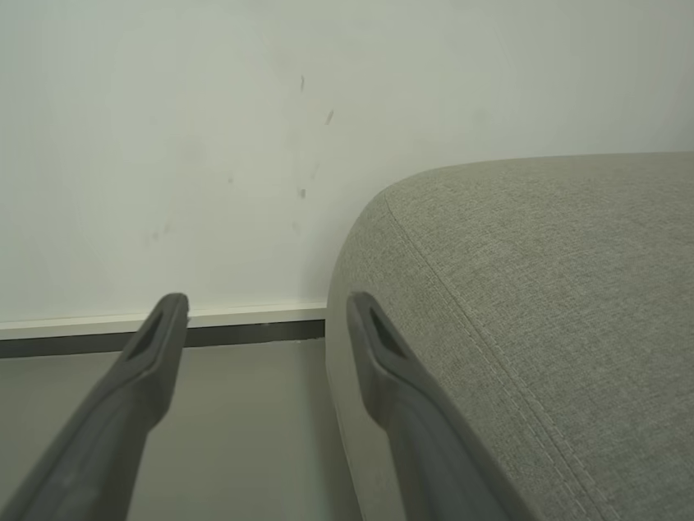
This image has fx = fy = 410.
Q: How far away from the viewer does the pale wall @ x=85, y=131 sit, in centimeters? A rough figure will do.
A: 40
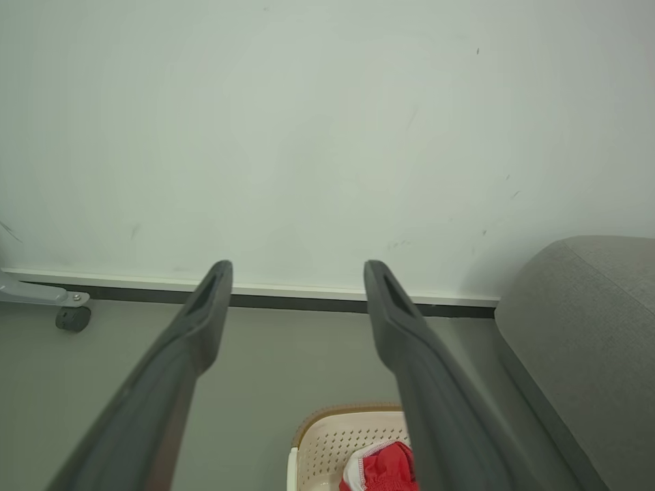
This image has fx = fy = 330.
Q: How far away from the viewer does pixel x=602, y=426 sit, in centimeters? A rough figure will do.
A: 47
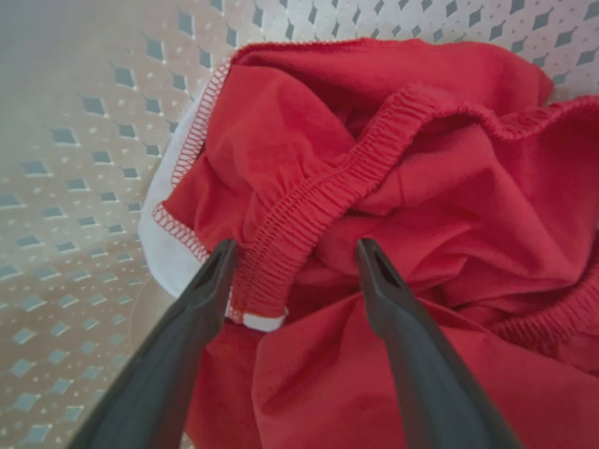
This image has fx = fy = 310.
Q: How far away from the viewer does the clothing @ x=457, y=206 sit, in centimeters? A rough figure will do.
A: 10
